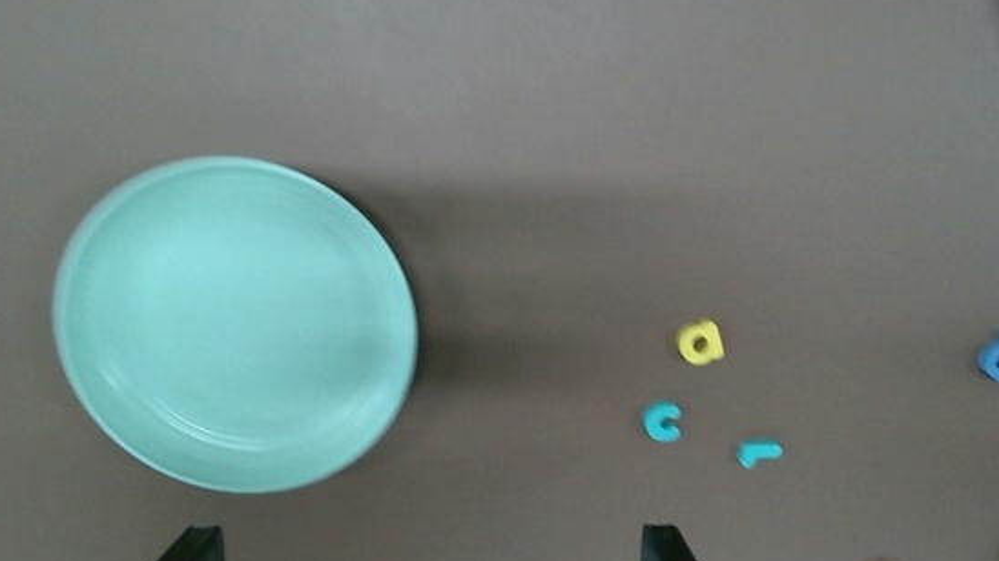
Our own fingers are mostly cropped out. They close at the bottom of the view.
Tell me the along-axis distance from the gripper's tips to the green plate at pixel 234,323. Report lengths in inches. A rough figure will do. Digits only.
10

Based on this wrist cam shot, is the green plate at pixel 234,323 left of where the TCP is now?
yep

